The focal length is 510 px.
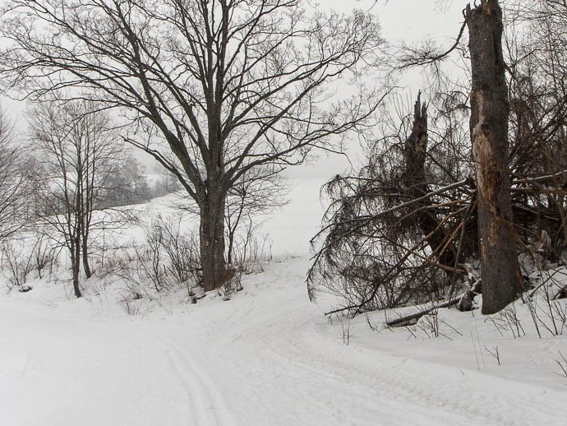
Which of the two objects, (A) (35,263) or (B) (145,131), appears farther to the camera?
(A) (35,263)

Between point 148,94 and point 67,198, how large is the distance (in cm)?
1120

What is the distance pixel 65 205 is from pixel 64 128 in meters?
3.62

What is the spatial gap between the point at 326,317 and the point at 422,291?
211cm

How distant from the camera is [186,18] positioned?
1759 cm

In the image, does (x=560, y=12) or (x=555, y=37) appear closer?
(x=560, y=12)

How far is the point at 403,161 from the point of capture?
10.2 m

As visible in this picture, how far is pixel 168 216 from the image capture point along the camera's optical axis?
1311 inches

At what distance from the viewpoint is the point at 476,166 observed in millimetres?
7420

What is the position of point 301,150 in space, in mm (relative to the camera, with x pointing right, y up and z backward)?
(655, 2157, -17679)

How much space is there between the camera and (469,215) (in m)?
8.41

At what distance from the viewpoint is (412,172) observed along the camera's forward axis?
10.0 metres

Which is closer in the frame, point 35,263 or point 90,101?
point 90,101

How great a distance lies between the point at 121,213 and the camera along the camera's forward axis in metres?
28.4

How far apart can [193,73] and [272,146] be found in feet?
12.2

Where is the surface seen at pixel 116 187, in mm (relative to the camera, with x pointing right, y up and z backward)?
(-8099, 1336, -26905)

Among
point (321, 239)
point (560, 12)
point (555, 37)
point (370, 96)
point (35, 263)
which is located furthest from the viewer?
point (35, 263)

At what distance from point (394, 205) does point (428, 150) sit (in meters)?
1.60

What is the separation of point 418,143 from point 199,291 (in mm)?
10445

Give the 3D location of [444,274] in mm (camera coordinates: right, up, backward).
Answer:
(3106, -1173, -9632)

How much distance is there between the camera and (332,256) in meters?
10.1

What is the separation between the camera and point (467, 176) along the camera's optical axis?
9.38m

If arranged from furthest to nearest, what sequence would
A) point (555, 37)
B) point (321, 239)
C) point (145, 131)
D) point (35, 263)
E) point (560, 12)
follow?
point (35, 263) > point (321, 239) > point (145, 131) > point (555, 37) > point (560, 12)
